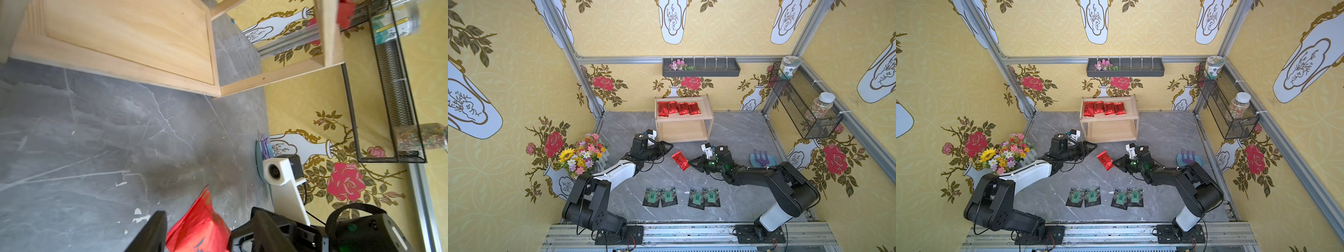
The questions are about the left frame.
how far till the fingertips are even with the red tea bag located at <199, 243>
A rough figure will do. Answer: 1 inch.
